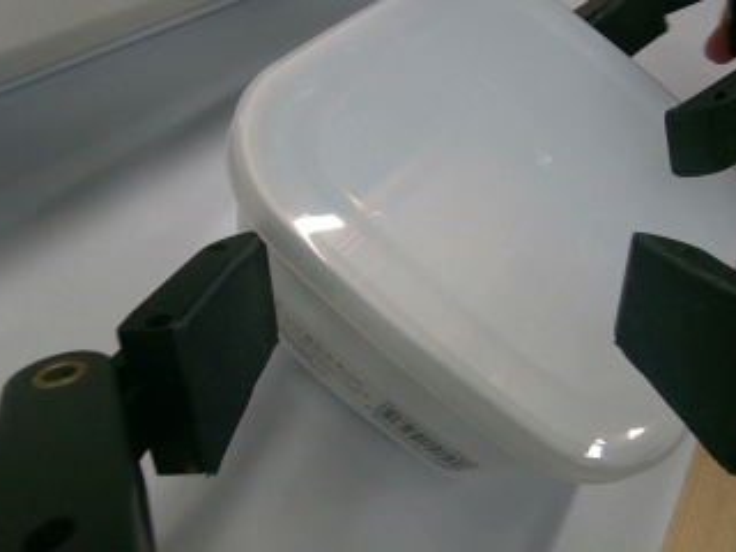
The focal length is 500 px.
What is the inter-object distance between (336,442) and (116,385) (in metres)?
0.08

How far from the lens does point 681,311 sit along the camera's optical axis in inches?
3.21

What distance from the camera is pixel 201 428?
0.252 feet

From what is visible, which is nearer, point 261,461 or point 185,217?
point 261,461

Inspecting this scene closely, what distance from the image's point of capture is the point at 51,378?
0.07m

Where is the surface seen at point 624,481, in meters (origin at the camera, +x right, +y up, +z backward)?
(0.086, -0.069, -0.159)

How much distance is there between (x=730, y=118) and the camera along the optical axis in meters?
0.11

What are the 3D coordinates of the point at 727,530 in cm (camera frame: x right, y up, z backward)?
(12.8, -9.0, -16.5)

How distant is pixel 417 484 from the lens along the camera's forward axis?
0.14 m

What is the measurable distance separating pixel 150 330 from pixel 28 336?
80 mm

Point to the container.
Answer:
(479, 231)

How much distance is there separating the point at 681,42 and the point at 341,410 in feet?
1.05

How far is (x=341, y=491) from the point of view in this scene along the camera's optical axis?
0.13m

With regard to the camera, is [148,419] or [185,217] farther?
[185,217]

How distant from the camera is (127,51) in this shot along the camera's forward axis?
17.7cm

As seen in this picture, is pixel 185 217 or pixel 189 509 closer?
pixel 189 509

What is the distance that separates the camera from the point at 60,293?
0.14 meters

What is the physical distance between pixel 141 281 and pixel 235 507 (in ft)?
0.21
